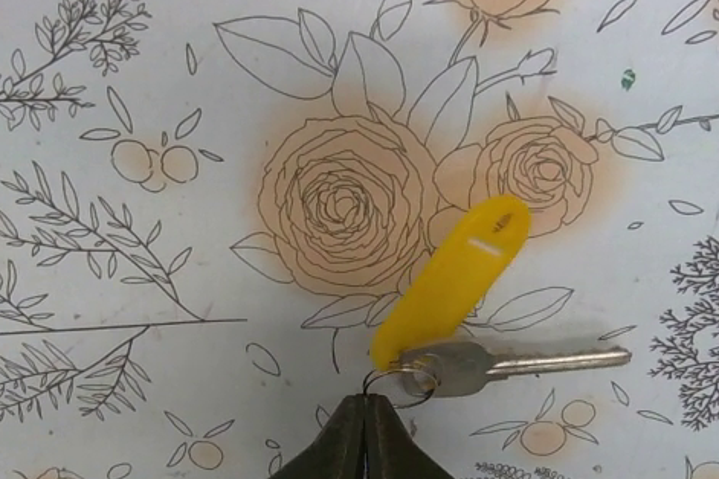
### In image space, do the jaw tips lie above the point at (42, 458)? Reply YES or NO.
YES.

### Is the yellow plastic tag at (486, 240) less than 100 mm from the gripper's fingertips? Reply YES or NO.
YES.

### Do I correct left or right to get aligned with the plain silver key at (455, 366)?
Right.

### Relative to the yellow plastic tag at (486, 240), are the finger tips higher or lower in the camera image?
Lower.

